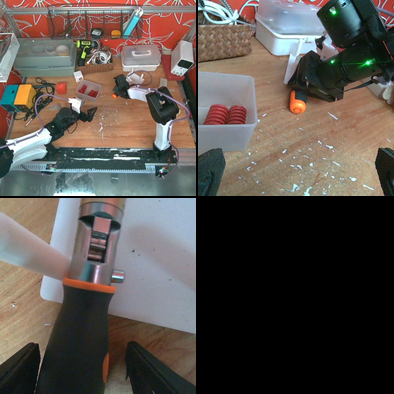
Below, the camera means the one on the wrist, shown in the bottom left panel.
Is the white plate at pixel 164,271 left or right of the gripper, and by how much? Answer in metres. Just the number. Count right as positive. +0.04
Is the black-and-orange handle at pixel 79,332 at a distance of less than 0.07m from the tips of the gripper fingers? yes
